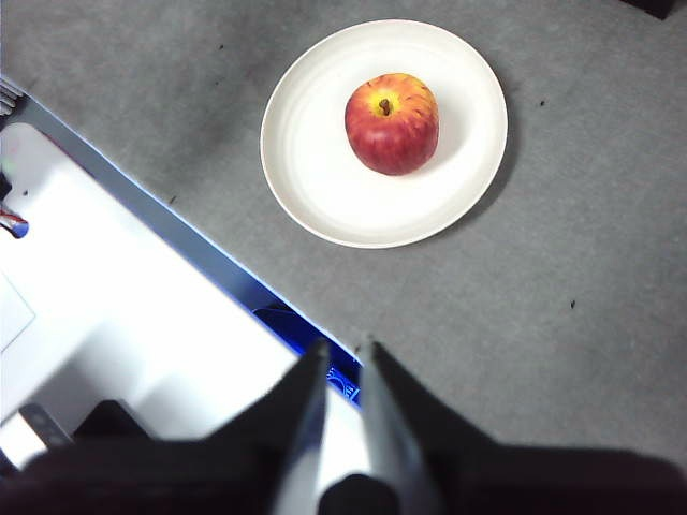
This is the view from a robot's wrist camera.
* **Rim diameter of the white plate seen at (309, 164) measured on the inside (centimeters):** 19.0 cm
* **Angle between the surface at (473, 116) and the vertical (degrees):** 65°
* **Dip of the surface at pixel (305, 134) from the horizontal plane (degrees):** 11°
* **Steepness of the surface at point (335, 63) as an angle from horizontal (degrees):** 31°
